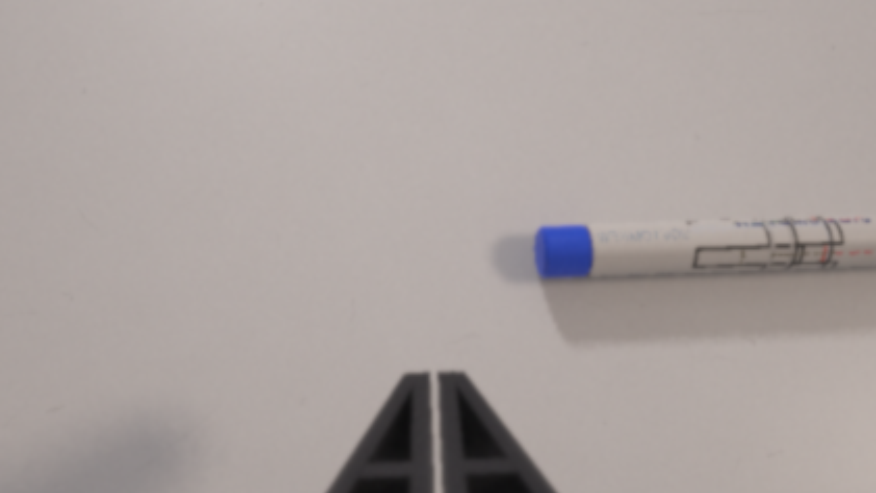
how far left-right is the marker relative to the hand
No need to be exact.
8 cm right
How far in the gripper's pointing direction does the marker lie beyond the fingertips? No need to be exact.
7 cm
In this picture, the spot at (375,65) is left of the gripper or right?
left
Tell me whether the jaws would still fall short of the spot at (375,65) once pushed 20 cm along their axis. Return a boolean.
false
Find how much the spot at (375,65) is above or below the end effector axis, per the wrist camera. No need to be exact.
5 cm up
